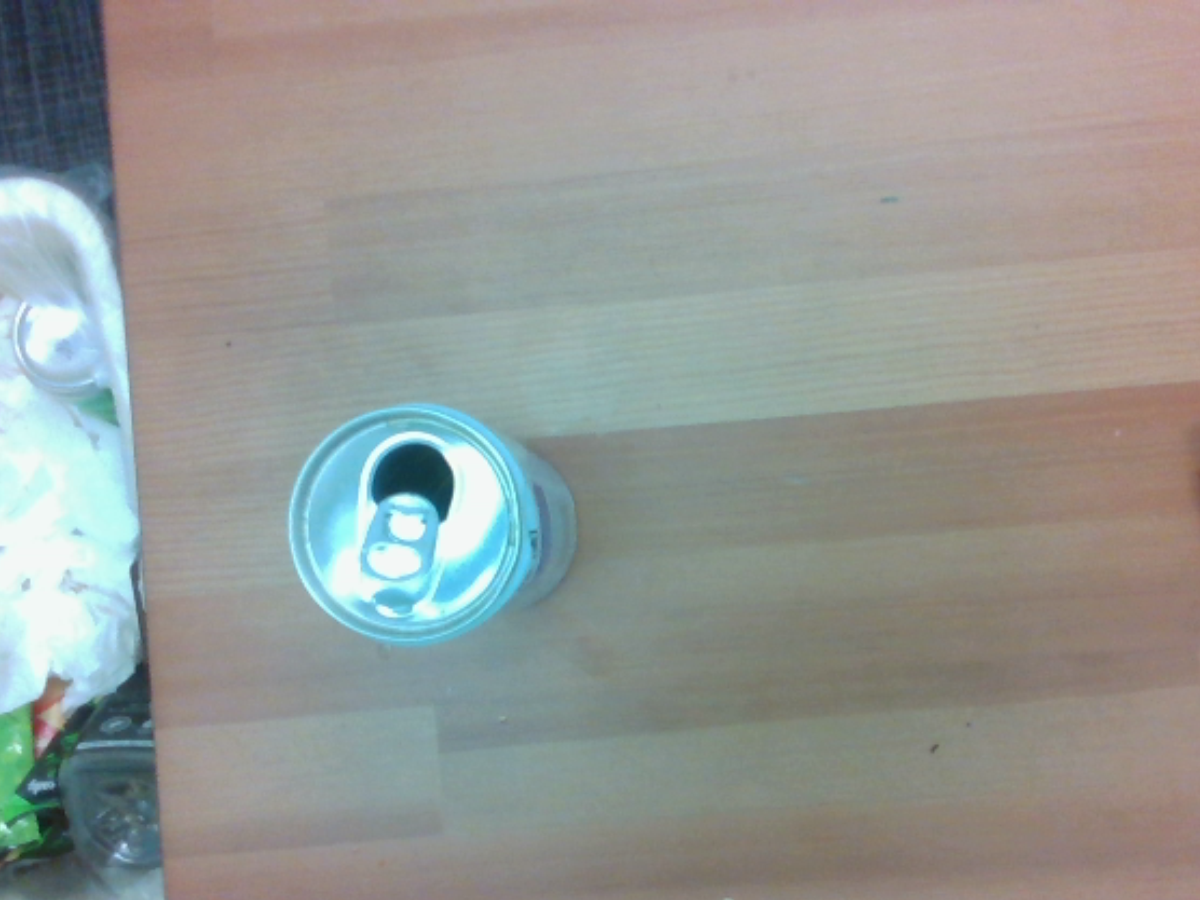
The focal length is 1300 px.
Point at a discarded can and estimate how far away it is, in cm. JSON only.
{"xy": [432, 523], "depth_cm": 29.9}
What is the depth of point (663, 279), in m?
0.442
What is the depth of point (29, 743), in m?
0.609
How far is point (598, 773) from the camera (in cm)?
43.8
